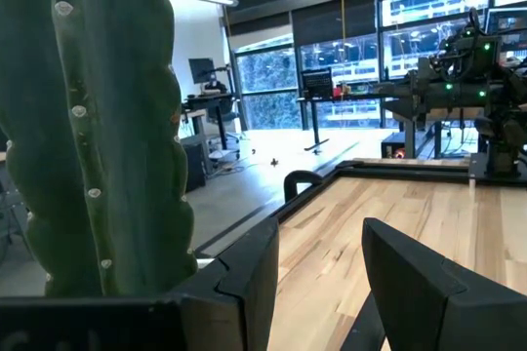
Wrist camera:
**Question:** Should the end effector go left or right so it's aligned with the cactus at pixel (114, 32)? Answer in a sentence.
**Answer:** From the hand's current position, the cactus at pixel (114, 32) is to the left.

**Question:** What's the camera's distance to the cactus at pixel (114, 32), in inches? Roughly is fine. Answer in a sentence.
**Answer:** The distance from the camera to the cactus at pixel (114, 32) is 4 inches.

**Question:** What vertical correction in the tool frame aligns the tool tip with the cactus at pixel (114, 32), in inches? Roughly is fine. Answer in a sentence.
**Answer:** Aligning the fingers with the cactus at pixel (114, 32), as seen in the wrist camera, takes a vertical move of 3 inches up.

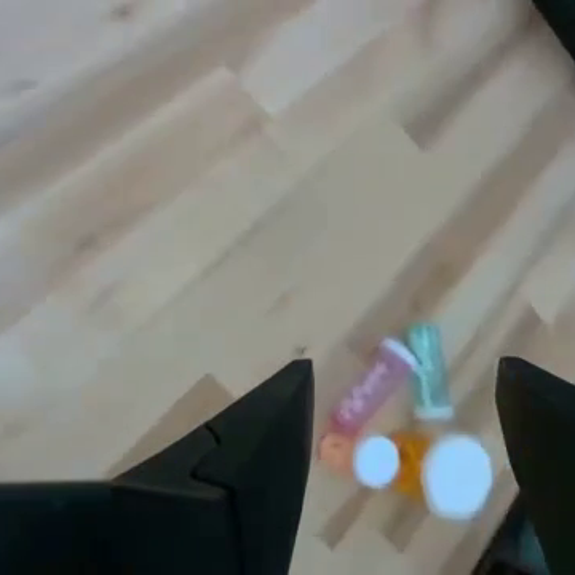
**Question:** Should the end effector go left or right so it's aligned with the white cap at pixel (457, 478)? Answer in a sentence.
**Answer:** From the hand's current position, the white cap at pixel (457, 478) is to the right.

**Question:** What's the camera's distance to the white cap at pixel (457, 478), in inches? Roughly is fine. Answer in a sentence.
**Answer:** The distance from the camera to the white cap at pixel (457, 478) is 11 inches.

**Question:** What vertical correction in the tool frame aligns the tool tip with the white cap at pixel (457, 478), in inches? Roughly is fine. Answer in a sentence.
**Answer:** Aligning the fingers with the white cap at pixel (457, 478), as seen in the wrist camera, takes a vertical move of 6 inches down.

